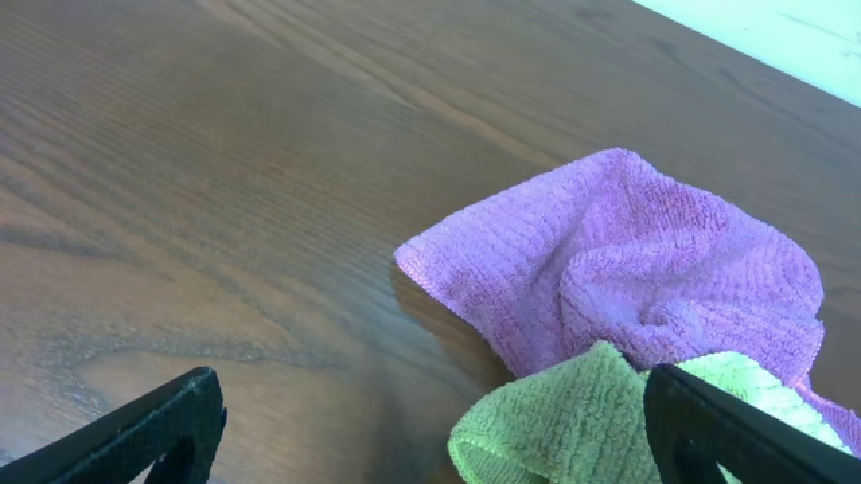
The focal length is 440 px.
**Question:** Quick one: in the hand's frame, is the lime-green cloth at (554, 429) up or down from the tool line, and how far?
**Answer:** down by 1.8 in

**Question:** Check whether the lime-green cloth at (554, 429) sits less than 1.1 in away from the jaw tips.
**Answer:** no

